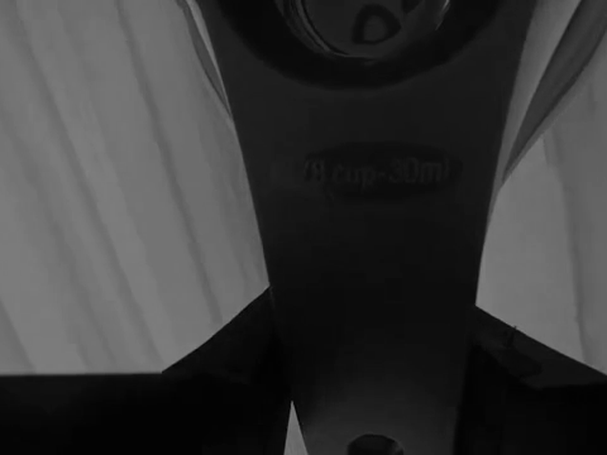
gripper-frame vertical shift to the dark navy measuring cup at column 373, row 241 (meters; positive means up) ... 0.03
